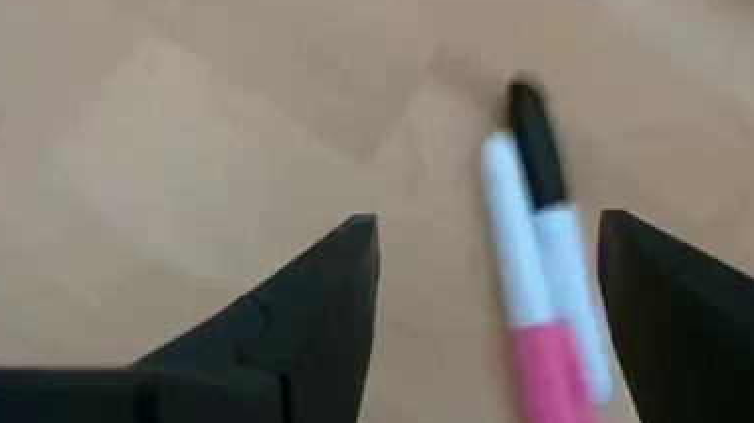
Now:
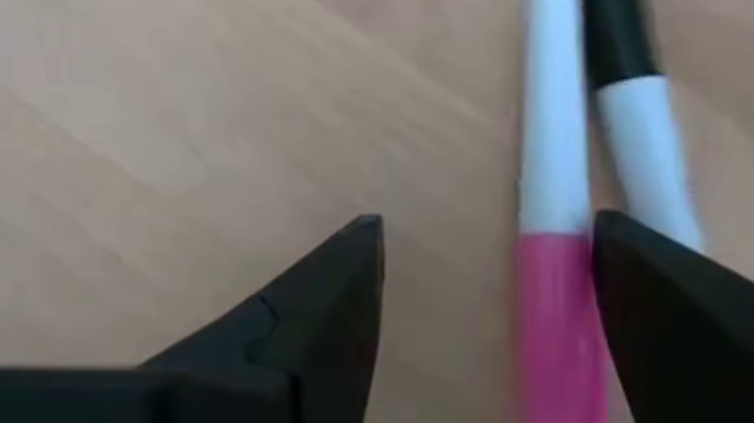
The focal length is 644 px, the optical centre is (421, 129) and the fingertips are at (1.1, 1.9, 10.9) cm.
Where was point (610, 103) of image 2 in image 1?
[544, 228]
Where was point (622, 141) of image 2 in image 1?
[551, 256]
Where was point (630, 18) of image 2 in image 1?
[552, 164]
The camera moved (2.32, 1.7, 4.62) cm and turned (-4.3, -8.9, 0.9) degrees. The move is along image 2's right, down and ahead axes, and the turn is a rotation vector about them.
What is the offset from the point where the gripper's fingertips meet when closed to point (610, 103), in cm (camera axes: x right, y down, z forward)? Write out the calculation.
Same point in image 1: (544, 228)
Lens distortion: small
Corrected for the turn = (544, 228) rotated by (4.3, 8.9, -0.9) degrees = (651, 179)
Shift in y = 179 - 103 = 76 px
Pixels from centre = 179 - 129 = 50 px
Depth = (focal length * move down - pixels from centre * move ahead) / shift = (644 * 1.7 - 50 * 4.62) / 76 = (1094.8 - 231) / 76 = 863.8 / 76 = 11.4 cm
Right of the camera = (x - centre x) * depth / focal length = (610 - 421) * 11.4 / 644 = 3.3 cm
Down from the camera = (y - centre y) * depth / focal length = (103 - 129) * 11.4 / 644 = -0.5 cm
From the fingertips = (right, down, depth) - fingertips = (3.3, -0.5, 11.4) - (1.1, 1.9, 10.9) = (2.2, -2.4, 0.5) cm
Would the fingertips close on that exact spot? no
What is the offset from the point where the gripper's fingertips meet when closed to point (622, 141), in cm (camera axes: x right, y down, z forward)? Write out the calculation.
Same point in image 1: (551, 256)
Lens distortion: small
Corrected for the turn = (551, 256) rotated by (4.3, 8.9, -0.9) degrees = (659, 208)
Shift in y = 208 - 141 = 67 px
Pixels from centre = 208 - 129 = 79 px
Depth = (focal length * move down - pixels from centre * move ahead) / shift = (644 * 1.7 - 79 * 4.62) / 67 = (1094.8 - 364.98) / 67 = 729.82 / 67 = 10.9 cm
Right of the camera = (x - centre x) * depth / focal length = (622 - 421) * 10.9 / 644 = 3.4 cm
Down from the camera = (y - centre y) * depth / focal length = (141 - 129) * 10.9 / 644 = 0.2 cm
From the fingertips = (right, down, depth) - fingertips = (3.4, 0.2, 10.9) - (1.1, 1.9, 10.9) = (2.3, -1.7, 0.0) cm
Would the fingertips close on that exact spot? maybe
